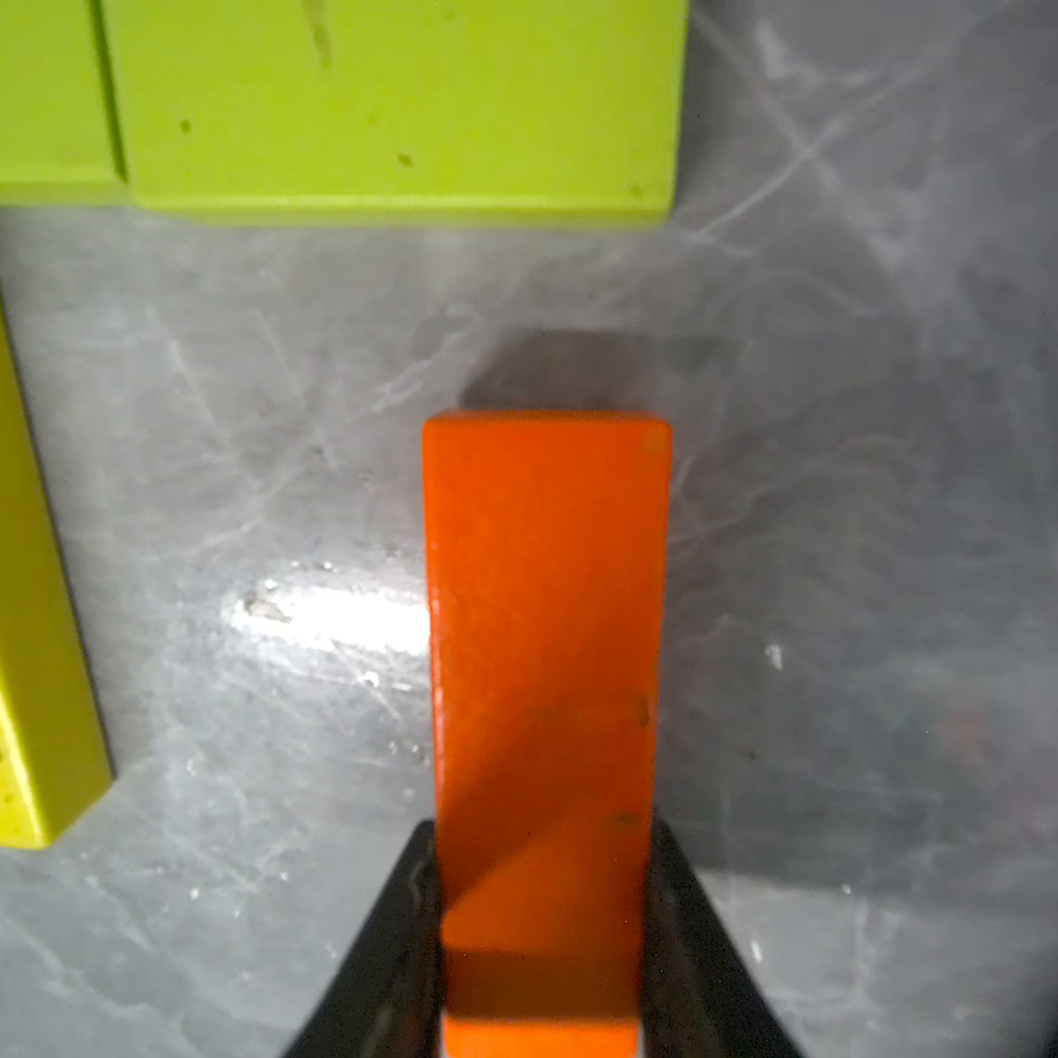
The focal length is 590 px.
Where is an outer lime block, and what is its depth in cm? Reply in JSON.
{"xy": [430, 112], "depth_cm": 6.2}
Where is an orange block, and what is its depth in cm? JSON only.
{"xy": [507, 560], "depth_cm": 6.7}
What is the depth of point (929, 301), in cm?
7.4
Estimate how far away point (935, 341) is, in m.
0.075
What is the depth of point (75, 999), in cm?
12.7
